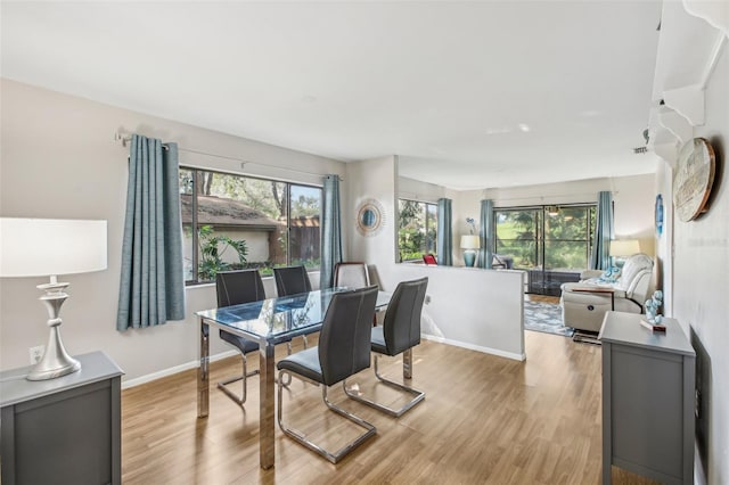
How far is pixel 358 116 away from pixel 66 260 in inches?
97.5

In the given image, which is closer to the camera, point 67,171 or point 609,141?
point 67,171

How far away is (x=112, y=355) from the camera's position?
2961 mm

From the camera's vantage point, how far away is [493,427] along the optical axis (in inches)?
94.3

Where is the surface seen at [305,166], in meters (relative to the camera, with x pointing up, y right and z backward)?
(1.03, -0.80, -4.69)

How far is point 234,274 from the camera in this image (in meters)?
3.11

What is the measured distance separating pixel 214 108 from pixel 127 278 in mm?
1656

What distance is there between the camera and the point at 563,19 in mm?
1779

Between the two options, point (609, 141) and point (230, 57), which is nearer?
point (230, 57)

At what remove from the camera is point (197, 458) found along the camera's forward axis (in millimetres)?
2088

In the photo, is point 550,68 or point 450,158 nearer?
point 550,68

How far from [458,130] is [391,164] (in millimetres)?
1310

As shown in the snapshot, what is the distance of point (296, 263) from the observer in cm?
471

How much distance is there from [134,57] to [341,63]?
1.30 meters

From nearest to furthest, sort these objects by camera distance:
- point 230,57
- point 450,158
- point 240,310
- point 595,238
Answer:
point 230,57 < point 240,310 < point 450,158 < point 595,238

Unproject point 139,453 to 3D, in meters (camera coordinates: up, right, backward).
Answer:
(-1.31, -1.39, -2.13)

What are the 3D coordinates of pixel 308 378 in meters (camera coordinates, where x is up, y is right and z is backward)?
(-0.87, -0.36, -2.20)

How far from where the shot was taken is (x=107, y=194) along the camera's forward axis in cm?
296

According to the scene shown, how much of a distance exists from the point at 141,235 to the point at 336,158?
2.81 m

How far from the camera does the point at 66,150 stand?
2.73 meters

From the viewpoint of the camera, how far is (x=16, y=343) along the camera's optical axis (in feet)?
8.29

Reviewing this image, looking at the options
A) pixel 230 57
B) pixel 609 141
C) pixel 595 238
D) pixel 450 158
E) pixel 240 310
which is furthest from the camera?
pixel 595 238

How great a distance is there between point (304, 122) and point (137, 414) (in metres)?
2.84
